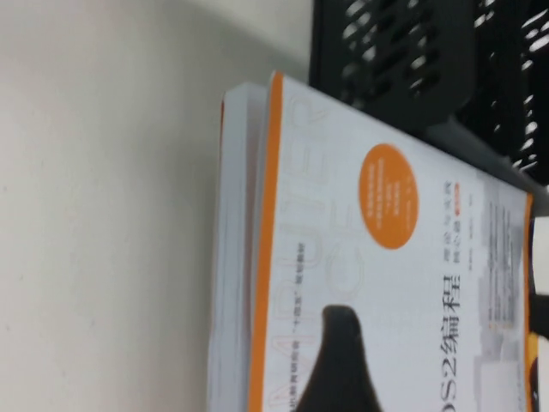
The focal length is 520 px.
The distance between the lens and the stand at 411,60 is 11.0 inches.
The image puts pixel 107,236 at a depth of 8.5 inches.
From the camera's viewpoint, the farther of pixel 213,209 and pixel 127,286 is pixel 213,209.
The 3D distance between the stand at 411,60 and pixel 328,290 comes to 5.8 inches.
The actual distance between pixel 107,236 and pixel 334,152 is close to 4.0 inches.
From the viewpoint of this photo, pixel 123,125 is 9.0 inches away.
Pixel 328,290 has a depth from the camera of 8.0 inches.
